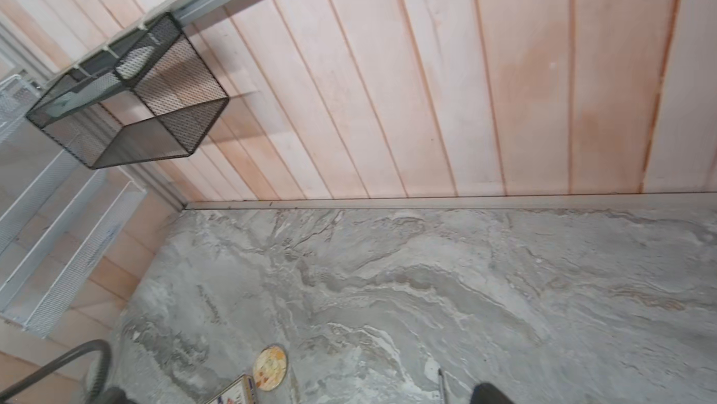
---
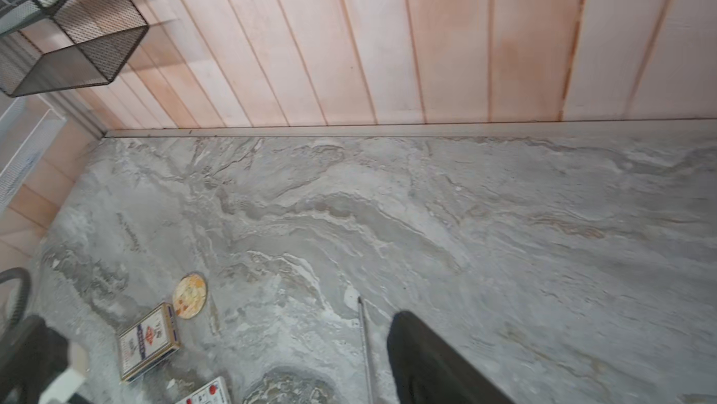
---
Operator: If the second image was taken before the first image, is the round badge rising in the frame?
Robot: no
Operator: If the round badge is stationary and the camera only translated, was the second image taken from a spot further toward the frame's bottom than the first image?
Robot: yes
